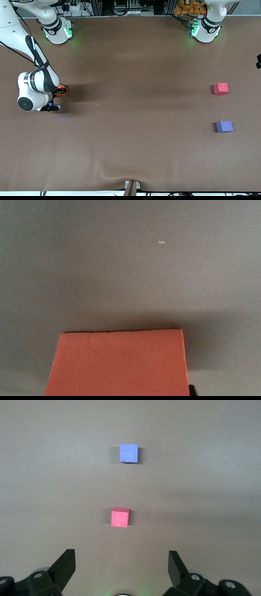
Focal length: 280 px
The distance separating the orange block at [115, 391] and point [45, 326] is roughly 58 mm.
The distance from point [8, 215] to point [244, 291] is 109 mm.
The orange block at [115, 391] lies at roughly 124 mm from the camera.
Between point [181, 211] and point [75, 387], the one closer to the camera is point [181, 211].
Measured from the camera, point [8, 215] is 114 mm away.
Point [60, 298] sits 142 mm from the camera.
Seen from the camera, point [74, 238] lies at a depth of 119 mm.
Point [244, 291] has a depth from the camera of 129 mm.
